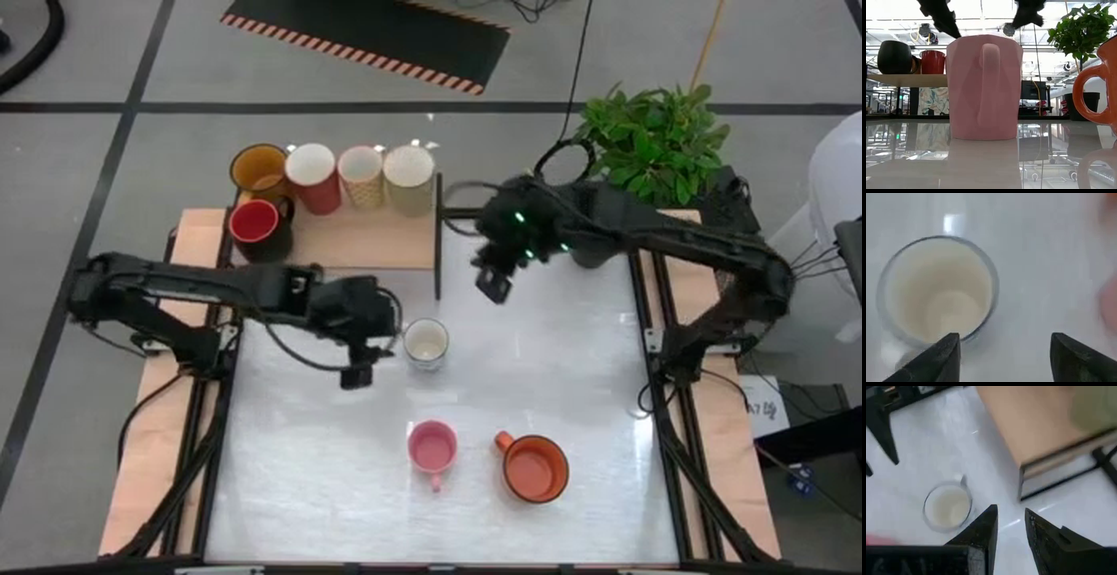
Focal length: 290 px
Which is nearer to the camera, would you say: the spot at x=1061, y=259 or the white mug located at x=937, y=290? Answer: white mug located at x=937, y=290
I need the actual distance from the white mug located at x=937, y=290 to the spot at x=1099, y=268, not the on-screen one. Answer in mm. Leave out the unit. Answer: 198
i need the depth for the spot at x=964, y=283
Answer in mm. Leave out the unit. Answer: 212
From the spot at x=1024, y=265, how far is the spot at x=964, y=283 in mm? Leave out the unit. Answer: 129
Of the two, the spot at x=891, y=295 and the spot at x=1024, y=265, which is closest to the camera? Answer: spot at x=891, y=295
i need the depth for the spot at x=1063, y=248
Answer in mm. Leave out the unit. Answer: 332
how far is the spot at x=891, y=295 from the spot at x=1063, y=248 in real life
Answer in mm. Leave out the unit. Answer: 208
